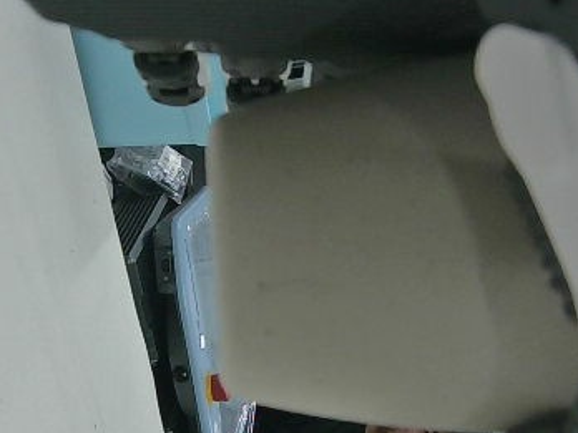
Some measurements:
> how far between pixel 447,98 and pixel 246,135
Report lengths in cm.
3.1
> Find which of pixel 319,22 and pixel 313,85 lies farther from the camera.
pixel 313,85
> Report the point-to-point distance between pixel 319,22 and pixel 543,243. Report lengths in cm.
3.9
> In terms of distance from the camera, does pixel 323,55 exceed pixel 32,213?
No
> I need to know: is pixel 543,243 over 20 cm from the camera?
No
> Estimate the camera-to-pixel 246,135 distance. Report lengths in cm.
12.1
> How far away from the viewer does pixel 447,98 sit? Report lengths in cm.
10.9
